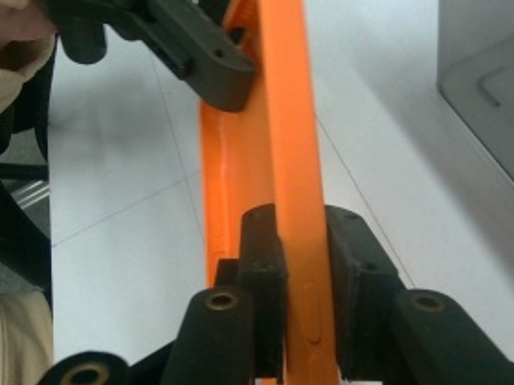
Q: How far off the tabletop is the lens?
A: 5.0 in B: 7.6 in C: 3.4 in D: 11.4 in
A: B
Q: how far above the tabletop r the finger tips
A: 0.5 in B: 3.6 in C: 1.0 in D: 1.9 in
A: B
